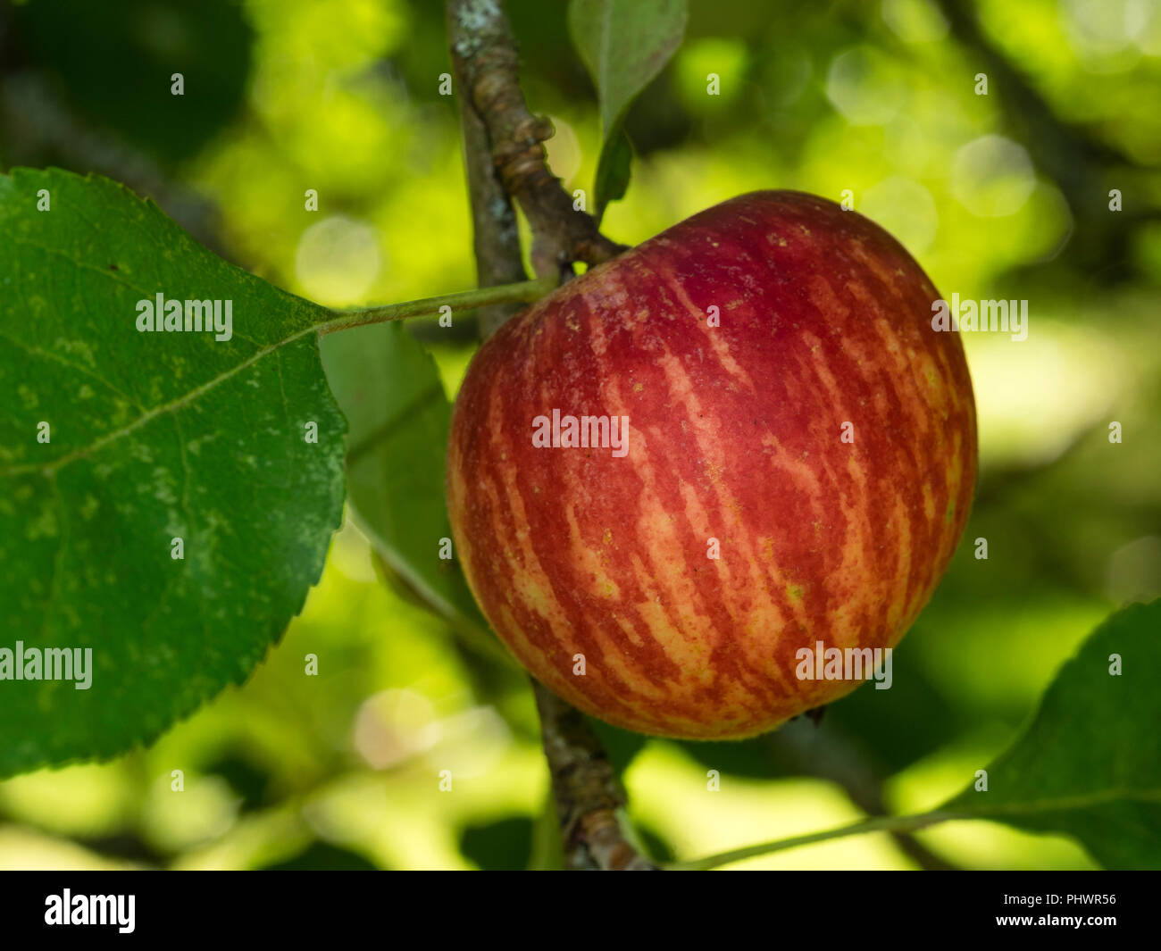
Question: Before I pick it up, is the apple at [716, 466] wider than 4 centimeters? Write 1 for yes and 0 for no.
Answer: 1

Question: the depth at the apple at [716, 466]?
Answer: 20.7 centimeters.

